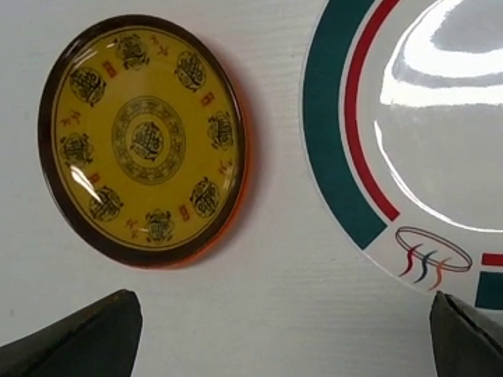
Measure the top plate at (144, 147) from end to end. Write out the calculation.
Physical span ≈ 15.1 cm
Edges: (143, 16), (143, 265)
Span in the image = 265 − 16 = 249 px
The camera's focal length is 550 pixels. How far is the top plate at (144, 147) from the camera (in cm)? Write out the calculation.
Depth = focal length × physical span ÷ span in the image = 550 × 15.1 ÷ 249 = 33.4 cm
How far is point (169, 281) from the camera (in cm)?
36.3
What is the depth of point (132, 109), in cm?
34.3
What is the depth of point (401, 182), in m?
0.286
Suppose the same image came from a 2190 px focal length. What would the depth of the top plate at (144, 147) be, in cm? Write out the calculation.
Depth = focal length × physical span ÷ span in the image = 2190 × 15.1 ÷ 249 = 132.8 cm
